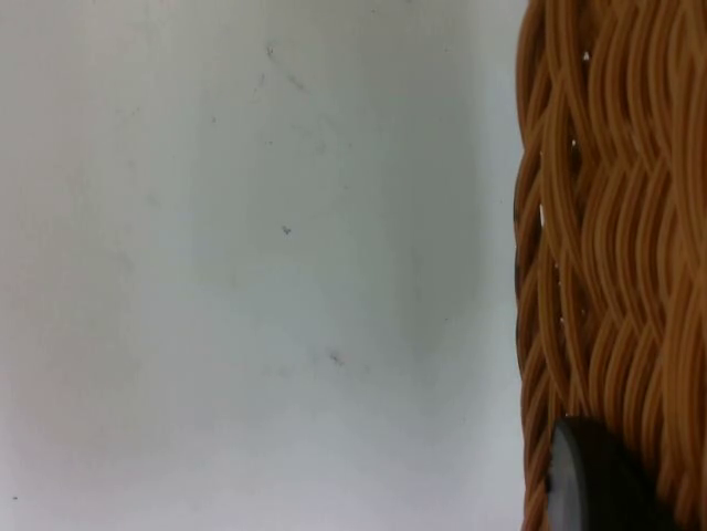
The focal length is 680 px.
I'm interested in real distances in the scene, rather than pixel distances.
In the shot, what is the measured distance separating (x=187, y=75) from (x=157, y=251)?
68 millimetres

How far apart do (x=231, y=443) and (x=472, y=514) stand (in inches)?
5.42

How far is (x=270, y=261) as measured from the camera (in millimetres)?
278

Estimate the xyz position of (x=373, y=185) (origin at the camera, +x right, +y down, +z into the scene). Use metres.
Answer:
(0.007, -0.041, 0.302)

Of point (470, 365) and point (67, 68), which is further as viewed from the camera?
point (470, 365)

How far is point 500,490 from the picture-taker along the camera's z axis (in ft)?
1.15

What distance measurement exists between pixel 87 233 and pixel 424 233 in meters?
0.15

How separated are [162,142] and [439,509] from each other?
0.21 m

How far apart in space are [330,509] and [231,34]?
0.20m

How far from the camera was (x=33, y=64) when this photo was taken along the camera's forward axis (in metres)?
0.23

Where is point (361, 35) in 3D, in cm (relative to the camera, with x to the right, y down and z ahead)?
(0.2, -10.5, 29.6)

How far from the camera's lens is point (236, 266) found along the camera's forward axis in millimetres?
270

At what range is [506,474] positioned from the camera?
35.1 centimetres

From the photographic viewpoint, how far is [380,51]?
0.30 meters

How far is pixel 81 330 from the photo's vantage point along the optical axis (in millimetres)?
241

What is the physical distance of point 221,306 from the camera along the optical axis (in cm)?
26.8

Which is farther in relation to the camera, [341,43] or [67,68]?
[341,43]

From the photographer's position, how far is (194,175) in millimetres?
261

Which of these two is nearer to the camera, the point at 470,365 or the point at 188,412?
the point at 188,412

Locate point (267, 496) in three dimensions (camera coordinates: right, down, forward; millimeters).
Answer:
(-37, 90, 281)

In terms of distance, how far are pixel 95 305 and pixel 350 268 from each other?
0.349ft
